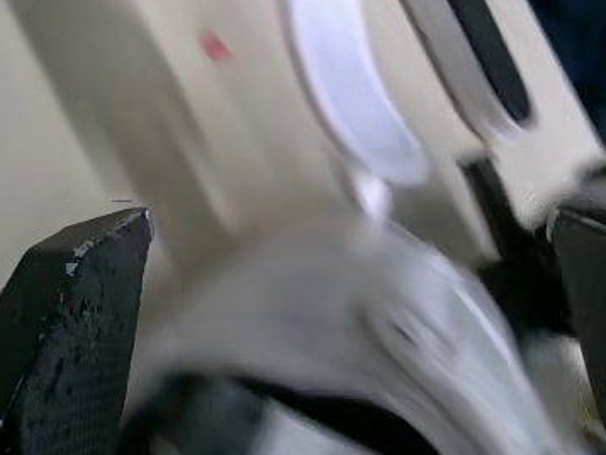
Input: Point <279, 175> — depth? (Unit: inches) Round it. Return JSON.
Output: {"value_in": 9}
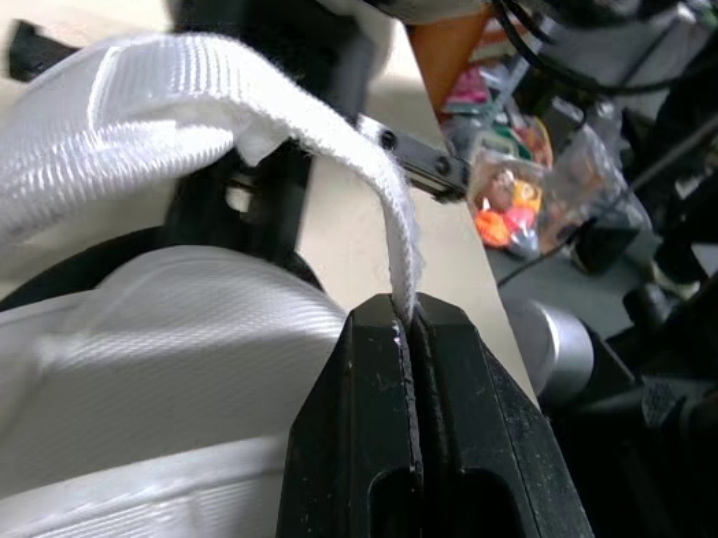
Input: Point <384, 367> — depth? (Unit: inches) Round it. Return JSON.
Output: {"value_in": 3}
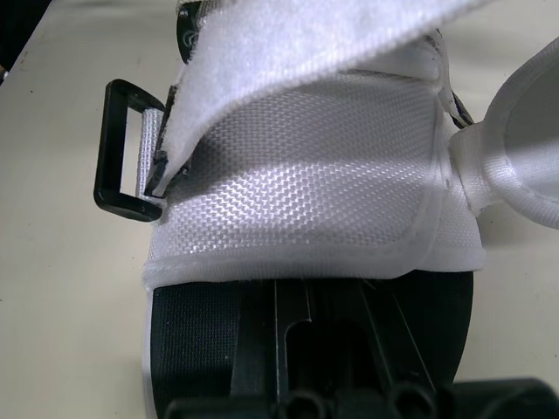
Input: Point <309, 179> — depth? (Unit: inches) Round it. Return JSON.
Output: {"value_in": 3}
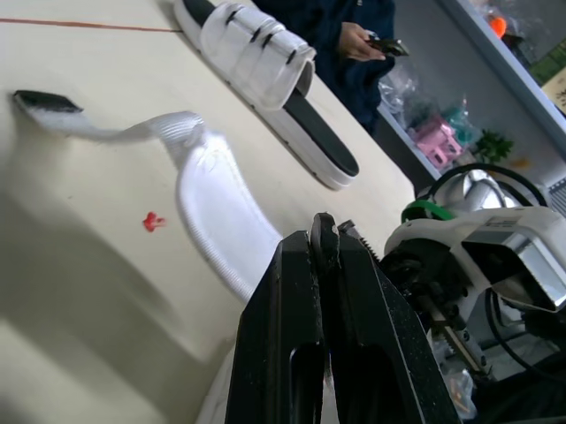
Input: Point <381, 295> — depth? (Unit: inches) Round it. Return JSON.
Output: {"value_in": 3}
